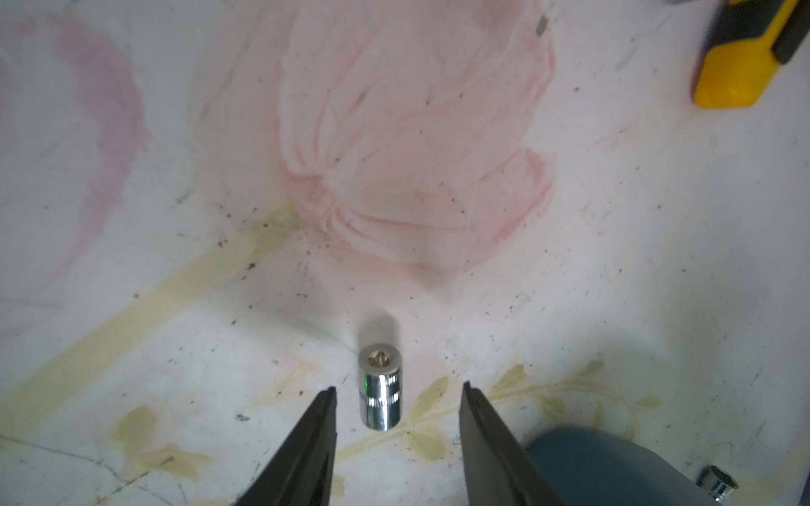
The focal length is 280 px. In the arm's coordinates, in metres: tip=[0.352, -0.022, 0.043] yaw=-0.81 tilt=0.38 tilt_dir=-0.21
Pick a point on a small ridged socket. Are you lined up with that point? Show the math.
Small ridged socket: at (381, 359)
Where the gripper would land: (387, 377)
Offset right in the image ≈ -0.001 m
Offset up in the image ≈ 0.003 m
Image right, in the arm's axes = (cos(yaw), sin(yaw)) = (cos(-0.81), sin(-0.81)) = (0.689, -0.724)
Image up, in the arm's axes = (-sin(yaw), cos(yaw)) = (0.724, 0.689)
Move = offset right × image right + offset up × image up = -0.001 × (0.689, -0.724) + 0.003 × (0.724, 0.689) = (0.001, 0.003) m
New position = tip + move = (0.352, -0.022) + (0.001, 0.003) = (0.353, -0.019) m
Distance to move = √(0.001² + 0.003²) = 0.003 m
Lined up (within 0.02 m)? 0.003 < 0.02, so yes
